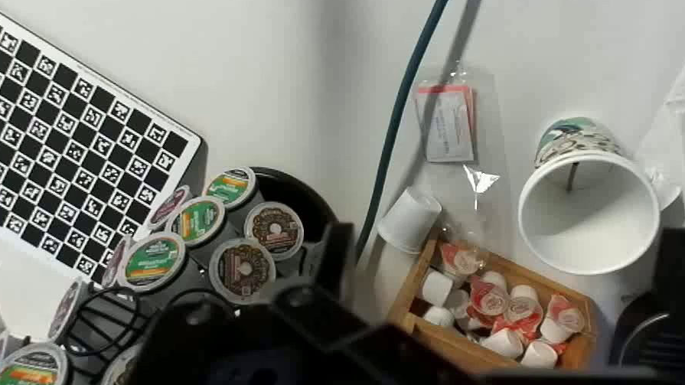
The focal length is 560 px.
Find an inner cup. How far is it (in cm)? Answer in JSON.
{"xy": [589, 225], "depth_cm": 41.8}
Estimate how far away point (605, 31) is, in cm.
42.7
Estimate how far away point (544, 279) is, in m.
0.530
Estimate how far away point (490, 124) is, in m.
0.479
